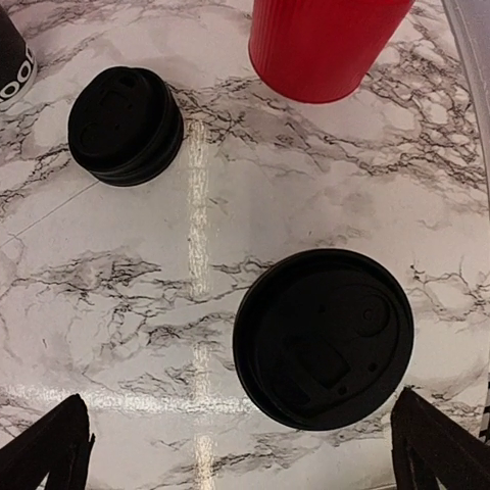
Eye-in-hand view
[request] If you read the photo like a line of Hebrew text, does the lid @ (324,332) come after or before the middle?
[reply] before
[request] Sorting the image centre and the lid by x ascending, which comes first, the centre or the object?
[reply] the centre
